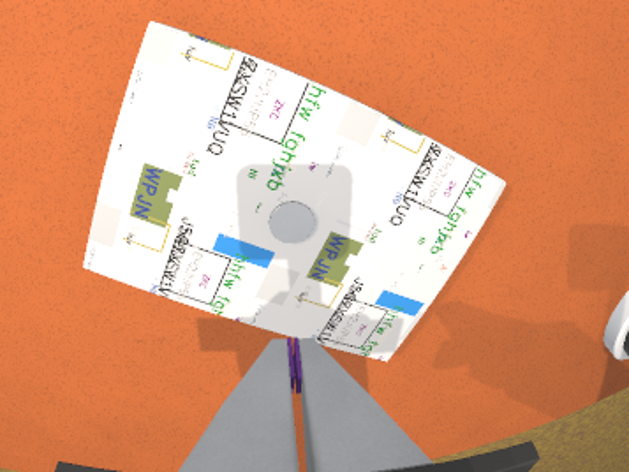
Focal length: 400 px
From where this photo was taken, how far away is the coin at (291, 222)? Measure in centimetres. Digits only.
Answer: 18.9
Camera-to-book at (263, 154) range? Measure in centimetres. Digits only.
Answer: 17.3
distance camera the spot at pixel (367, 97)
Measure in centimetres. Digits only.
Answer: 18.1
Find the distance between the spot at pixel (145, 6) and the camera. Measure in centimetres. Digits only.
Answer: 14.5
